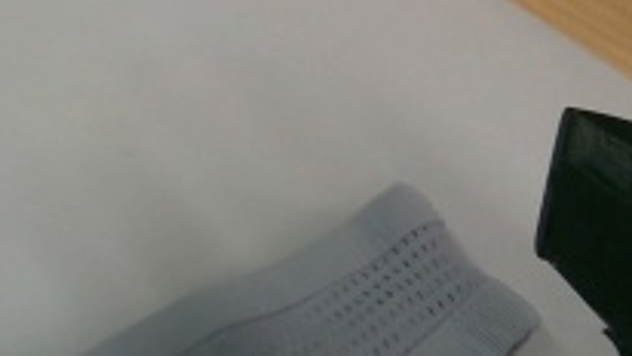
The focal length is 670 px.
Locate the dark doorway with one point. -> not visible
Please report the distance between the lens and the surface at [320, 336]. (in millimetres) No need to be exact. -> ~181 mm
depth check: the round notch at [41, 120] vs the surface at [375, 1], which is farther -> not in the image
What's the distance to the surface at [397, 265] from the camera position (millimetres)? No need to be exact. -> ~194 mm
